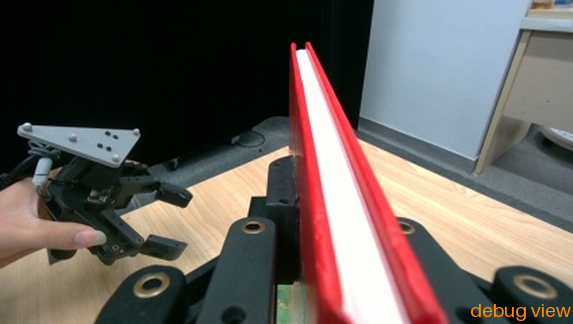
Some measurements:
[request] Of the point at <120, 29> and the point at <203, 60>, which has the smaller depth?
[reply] The point at <120, 29> is nearer.
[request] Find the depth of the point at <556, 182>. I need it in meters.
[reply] 1.37 metres, roughly.
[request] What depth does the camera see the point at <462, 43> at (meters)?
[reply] The camera is 1.28 metres from the point at <462, 43>.
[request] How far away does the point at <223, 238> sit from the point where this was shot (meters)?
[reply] That's 0.39 metres.
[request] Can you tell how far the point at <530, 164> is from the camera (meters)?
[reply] I'd estimate 1.52 metres.
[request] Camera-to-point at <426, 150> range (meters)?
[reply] That's 1.63 metres.
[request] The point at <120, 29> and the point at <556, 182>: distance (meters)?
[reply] ~2.00 metres
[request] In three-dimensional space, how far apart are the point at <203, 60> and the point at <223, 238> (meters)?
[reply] About 1.15 metres.
